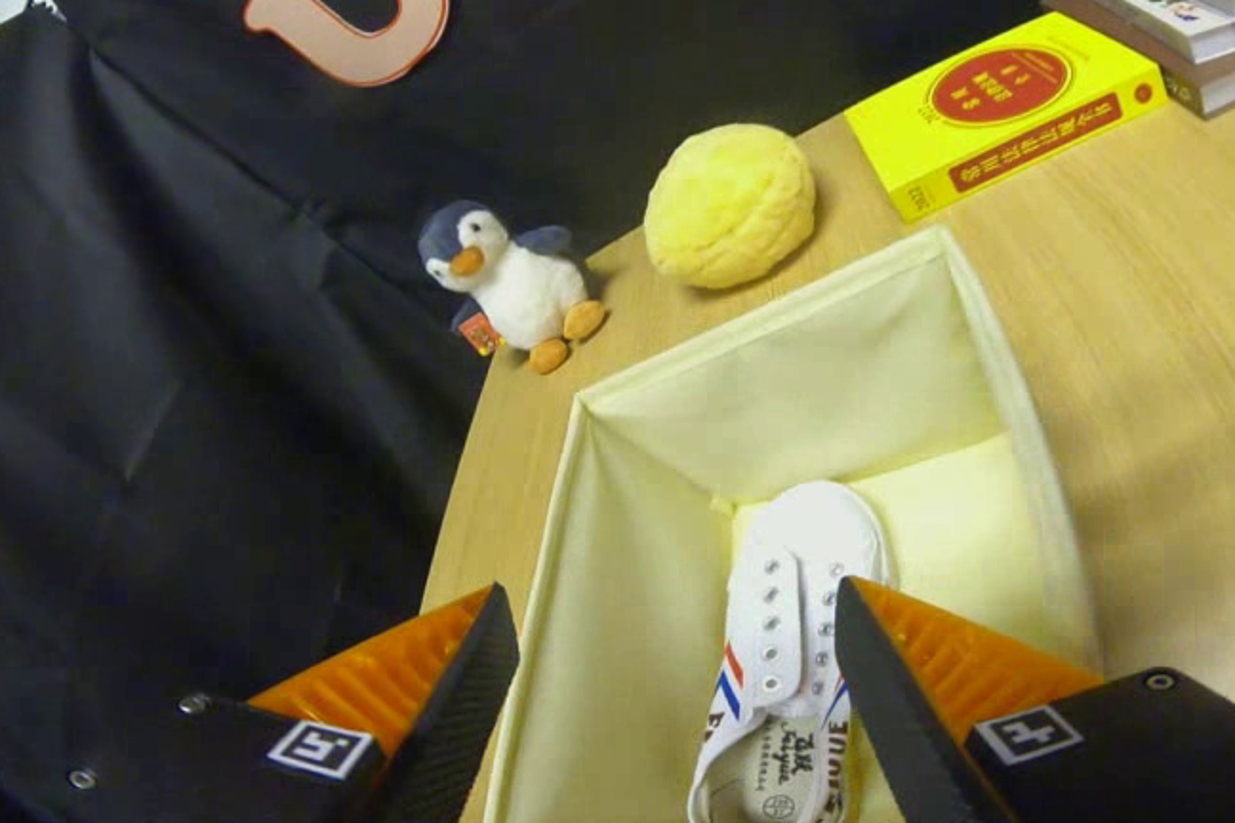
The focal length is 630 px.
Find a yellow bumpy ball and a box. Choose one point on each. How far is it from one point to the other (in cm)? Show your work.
Yellow bumpy ball: at (734, 185), depth ≈ 49.8 cm
Box: at (852, 385), depth ≈ 27.6 cm
Difference in the image plane ≈ 17.3 cm
Depth difference = 49.8 - 27.6 = 22.2 cm
Straight-line distance = √(difference in the image plane² + depth difference²) = √(17.3² + 22.2²) = 28.1 cm
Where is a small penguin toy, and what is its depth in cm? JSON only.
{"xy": [523, 284], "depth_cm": 66.1}
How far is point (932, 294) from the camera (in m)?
0.231
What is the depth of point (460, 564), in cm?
53.8
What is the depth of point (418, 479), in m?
1.012
